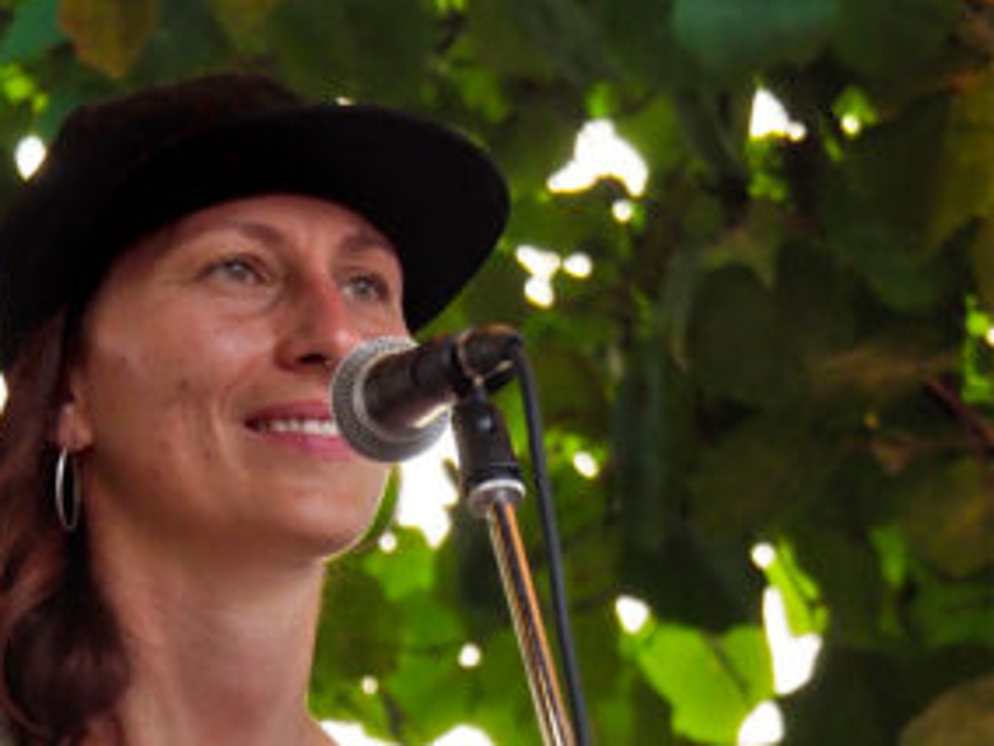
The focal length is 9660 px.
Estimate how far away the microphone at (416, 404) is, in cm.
453.2
